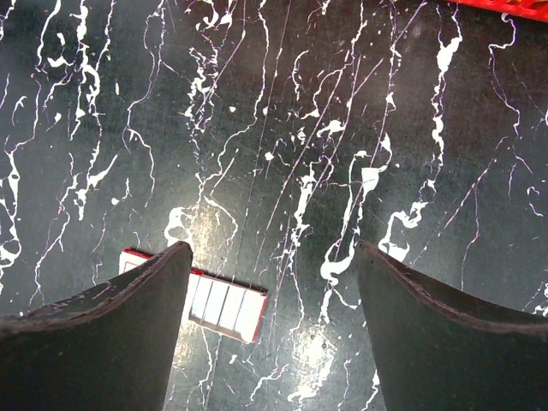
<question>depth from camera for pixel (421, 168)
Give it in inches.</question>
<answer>10.0 in</answer>
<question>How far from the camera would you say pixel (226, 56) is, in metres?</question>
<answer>0.271 m</answer>
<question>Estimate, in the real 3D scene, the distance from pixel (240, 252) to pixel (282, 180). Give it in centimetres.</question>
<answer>6.7 cm</answer>
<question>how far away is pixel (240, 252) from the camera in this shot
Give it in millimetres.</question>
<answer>270 mm</answer>
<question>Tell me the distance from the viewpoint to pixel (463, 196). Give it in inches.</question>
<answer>9.8 in</answer>
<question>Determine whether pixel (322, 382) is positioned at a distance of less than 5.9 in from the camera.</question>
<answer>nope</answer>
